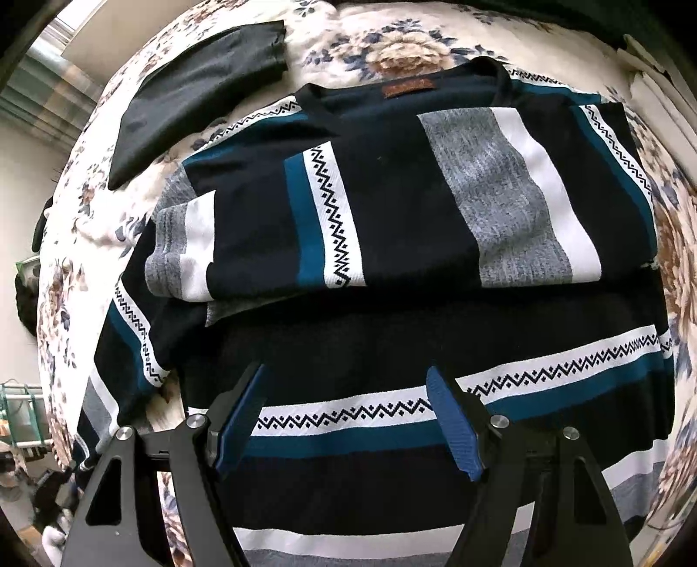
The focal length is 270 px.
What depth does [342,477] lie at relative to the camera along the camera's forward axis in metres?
0.161

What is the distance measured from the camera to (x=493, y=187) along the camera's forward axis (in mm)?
161

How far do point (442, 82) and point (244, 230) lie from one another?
0.247 m

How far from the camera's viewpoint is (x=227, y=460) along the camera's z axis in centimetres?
6.4

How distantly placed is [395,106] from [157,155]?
31.7 centimetres

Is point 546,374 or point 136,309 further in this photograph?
point 136,309

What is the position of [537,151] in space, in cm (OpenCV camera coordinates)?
(15.9, -12.1, 15.5)

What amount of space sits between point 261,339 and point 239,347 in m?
0.021

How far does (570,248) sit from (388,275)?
0.136 m

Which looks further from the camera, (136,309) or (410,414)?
(136,309)

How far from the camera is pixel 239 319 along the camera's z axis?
0.199 m

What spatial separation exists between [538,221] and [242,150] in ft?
0.888

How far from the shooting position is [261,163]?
21.8cm

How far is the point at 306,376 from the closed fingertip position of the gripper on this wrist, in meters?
0.063

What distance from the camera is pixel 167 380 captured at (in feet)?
0.691

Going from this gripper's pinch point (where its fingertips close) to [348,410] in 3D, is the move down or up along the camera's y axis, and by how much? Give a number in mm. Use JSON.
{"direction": "down", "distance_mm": 41}

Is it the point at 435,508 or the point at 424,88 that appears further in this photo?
the point at 424,88

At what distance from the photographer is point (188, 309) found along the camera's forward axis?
19.6cm

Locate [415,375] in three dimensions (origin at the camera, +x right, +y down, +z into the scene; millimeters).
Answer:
(45, 52, 166)

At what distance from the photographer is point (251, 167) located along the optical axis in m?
0.220

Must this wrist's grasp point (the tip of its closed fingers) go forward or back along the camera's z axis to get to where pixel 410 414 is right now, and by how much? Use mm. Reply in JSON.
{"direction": "forward", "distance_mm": 33}

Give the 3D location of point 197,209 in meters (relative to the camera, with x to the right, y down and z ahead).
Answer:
(-0.142, -0.083, 0.216)

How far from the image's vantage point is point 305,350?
0.608ft

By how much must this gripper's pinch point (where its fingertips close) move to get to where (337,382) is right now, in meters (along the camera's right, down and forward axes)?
(-0.008, 0.022, 0.047)

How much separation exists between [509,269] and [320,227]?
136 millimetres
